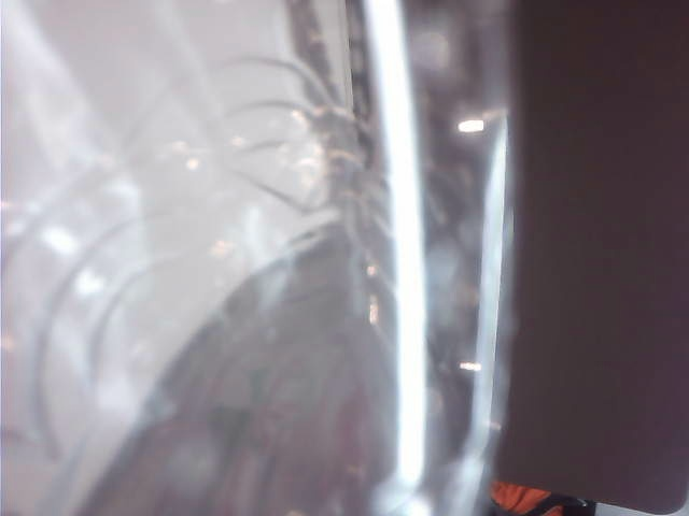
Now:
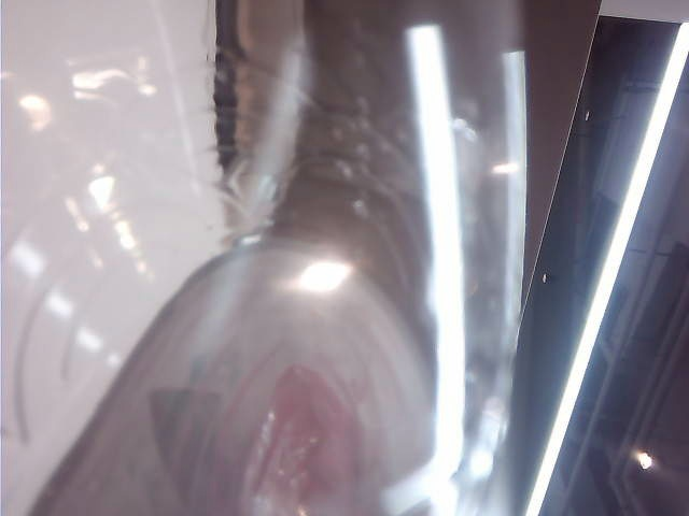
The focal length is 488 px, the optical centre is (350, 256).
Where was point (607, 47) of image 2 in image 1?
out of view
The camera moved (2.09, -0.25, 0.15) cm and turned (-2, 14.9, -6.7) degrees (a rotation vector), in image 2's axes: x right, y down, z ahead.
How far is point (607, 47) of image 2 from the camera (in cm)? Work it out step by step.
Match in image 1: out of view, so can't triangulate
Estimated depth ≈ 231.3 cm
